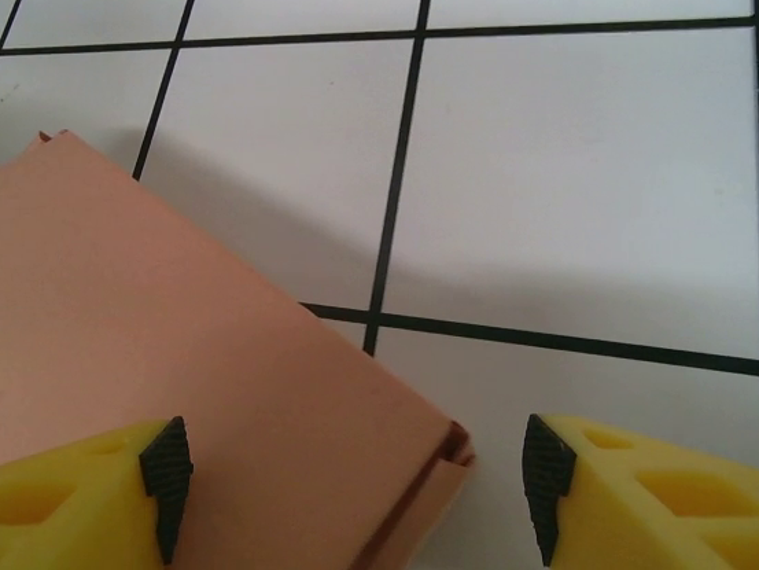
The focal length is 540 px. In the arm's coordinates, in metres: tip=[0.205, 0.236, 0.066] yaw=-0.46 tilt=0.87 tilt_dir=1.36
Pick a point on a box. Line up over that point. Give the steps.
Box: at (73, 312)
Going straight down, the gripper lands at: (372, 447)
Error right in the picture ≈ -0.071 m
Error up in the picture ≈ 0.031 m
Picture right, in the arm's axes = (cos(yaw), sin(yaw)) = (cos(-0.46), sin(-0.46)) = (0.896, -0.444)
Picture up, in the arm's axes = (-sin(yaw), cos(yaw)) = (0.444, 0.896)
Move = error right × picture right + error up × picture up = -0.071 × (0.896, -0.444) + 0.031 × (0.444, 0.896) = (-0.050, 0.059) m
Target = tip + move = (0.205, 0.236) + (-0.050, 0.059) = (0.155, 0.295) m
Length of the move = √((-0.050)² + 0.059²) = 0.077 m
Lined up before the move (within 0.02 m)? 0.077 ≥ 0.02, so no
